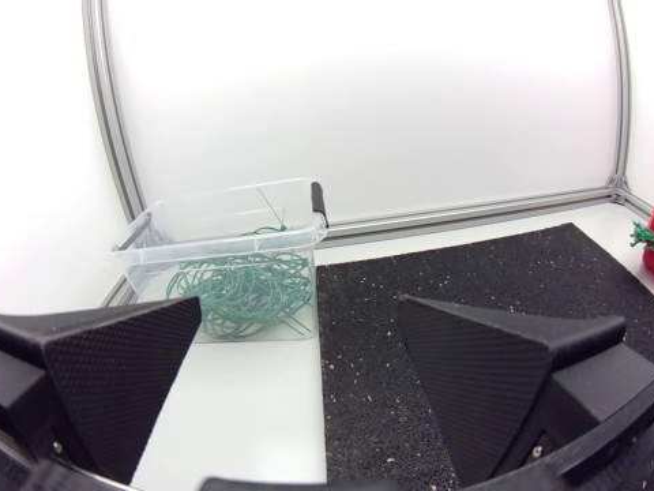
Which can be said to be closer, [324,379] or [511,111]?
[324,379]

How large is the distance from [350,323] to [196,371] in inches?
8.69

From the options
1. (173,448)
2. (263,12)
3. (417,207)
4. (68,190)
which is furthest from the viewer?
(417,207)

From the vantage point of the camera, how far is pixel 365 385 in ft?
1.067

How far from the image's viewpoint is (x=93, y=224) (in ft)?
1.452

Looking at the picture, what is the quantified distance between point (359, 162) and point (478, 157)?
0.910ft

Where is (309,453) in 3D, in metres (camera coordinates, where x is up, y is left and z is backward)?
(-0.213, 0.012, -0.264)

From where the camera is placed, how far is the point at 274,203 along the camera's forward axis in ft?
1.550

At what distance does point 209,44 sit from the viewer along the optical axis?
0.451 meters

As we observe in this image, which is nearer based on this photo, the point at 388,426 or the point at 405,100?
the point at 388,426

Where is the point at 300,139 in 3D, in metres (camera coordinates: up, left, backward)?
(0.201, 0.049, -0.563)

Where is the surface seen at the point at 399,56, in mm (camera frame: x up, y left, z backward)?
(352, -146, -495)

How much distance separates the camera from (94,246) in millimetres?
444

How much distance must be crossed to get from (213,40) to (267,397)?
1.922 ft

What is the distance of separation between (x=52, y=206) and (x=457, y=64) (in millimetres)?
776

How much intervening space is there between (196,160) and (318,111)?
26.0 centimetres

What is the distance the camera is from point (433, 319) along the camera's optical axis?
0.092 metres

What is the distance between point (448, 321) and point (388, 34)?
57.1 cm

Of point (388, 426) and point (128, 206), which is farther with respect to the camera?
point (128, 206)

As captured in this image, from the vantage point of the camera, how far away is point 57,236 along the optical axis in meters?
0.347

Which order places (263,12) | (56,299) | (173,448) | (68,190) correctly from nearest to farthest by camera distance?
(173,448) → (56,299) → (68,190) → (263,12)

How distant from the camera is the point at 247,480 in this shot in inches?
9.27

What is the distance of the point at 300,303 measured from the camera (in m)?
0.374
